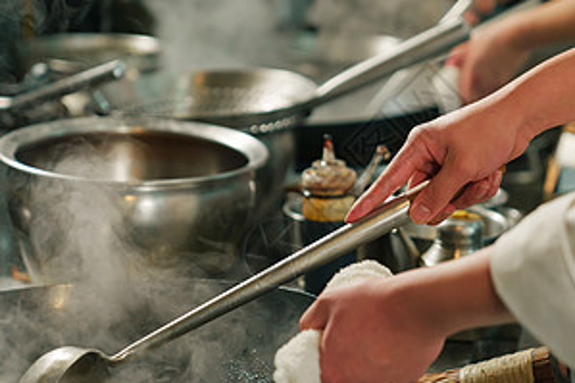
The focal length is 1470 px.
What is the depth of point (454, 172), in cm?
140.7
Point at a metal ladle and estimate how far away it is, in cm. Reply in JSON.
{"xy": [91, 368], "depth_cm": 135.6}
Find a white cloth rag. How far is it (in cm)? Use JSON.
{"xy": [306, 357], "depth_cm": 117.4}
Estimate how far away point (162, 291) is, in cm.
144.5
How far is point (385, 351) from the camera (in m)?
1.171
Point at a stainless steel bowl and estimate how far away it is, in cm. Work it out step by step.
Position in the image: (129, 195)
Edge pixels: (8, 197), (254, 193)
Size in the image = sqrt((254 - 8)**2 + (197 - 193)**2) = 246 px
Actual size ~ 26.1 cm
Depth = focal length * actual size / size in the image = 1470 * 26.1 / 246 = 156.0 cm
